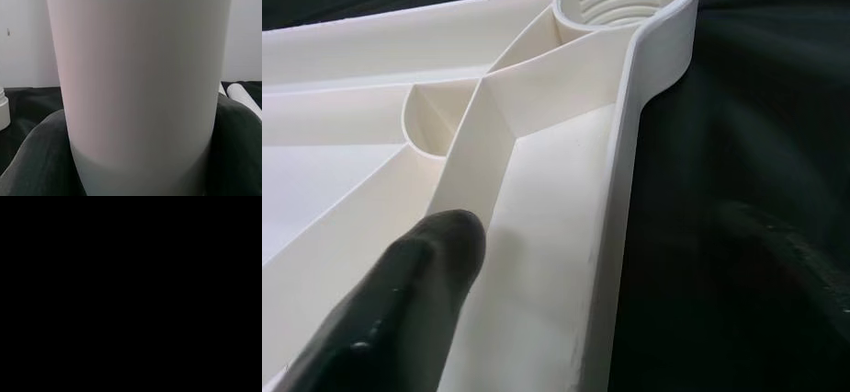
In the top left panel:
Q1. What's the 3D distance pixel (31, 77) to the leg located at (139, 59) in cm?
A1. They're about 57.2 cm apart.

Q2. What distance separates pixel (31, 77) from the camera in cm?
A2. I'd estimate 59.4 cm.

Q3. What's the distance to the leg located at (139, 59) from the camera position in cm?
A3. Estimated at 5.6 cm.

